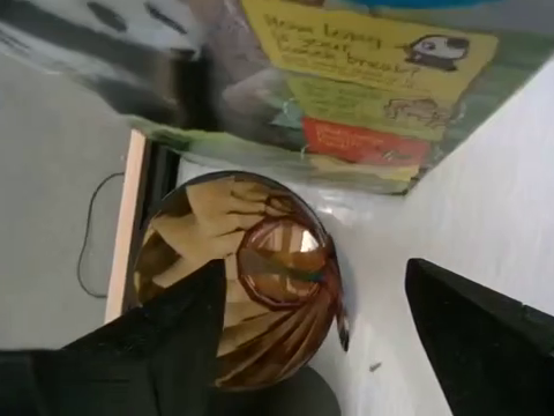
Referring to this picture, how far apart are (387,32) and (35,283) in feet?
4.98

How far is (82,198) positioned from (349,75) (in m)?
1.35

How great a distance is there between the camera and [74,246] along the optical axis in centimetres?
126.2

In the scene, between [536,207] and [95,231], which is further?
[95,231]

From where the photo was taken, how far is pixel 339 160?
0.18 meters

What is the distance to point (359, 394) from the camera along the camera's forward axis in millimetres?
240

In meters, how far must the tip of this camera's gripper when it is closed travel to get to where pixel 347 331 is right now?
0.15

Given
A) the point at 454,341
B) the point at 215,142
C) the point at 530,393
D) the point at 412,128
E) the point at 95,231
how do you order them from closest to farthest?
1. the point at 530,393
2. the point at 454,341
3. the point at 412,128
4. the point at 215,142
5. the point at 95,231

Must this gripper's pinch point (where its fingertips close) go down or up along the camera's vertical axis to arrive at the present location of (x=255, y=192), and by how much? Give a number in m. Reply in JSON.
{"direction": "up", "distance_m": 0.026}

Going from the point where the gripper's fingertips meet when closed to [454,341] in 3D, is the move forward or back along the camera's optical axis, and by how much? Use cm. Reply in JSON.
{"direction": "back", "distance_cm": 2.8}

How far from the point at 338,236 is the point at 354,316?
0.05 metres

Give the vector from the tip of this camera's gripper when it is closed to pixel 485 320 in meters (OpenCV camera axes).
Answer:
(0.028, 0.001, -0.039)

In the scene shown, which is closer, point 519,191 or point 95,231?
point 519,191

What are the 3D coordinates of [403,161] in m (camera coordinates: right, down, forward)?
(0.055, -0.020, 0.162)

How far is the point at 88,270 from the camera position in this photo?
1243 mm

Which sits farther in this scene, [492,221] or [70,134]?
[70,134]

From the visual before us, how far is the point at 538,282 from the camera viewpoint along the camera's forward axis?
0.22 m

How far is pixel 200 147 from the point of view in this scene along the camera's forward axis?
0.759ft

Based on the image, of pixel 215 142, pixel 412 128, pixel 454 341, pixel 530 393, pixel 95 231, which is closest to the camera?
pixel 530 393

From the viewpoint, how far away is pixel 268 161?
8.87 inches

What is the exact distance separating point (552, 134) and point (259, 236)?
0.21m

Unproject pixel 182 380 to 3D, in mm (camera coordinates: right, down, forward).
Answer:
(-19, 34, 73)

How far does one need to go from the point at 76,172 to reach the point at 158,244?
1312mm

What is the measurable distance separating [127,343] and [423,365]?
22.2cm

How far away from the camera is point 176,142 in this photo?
238 mm

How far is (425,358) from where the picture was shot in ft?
0.76

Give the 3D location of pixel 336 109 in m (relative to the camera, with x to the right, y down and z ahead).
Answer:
(0.019, -0.031, 0.117)
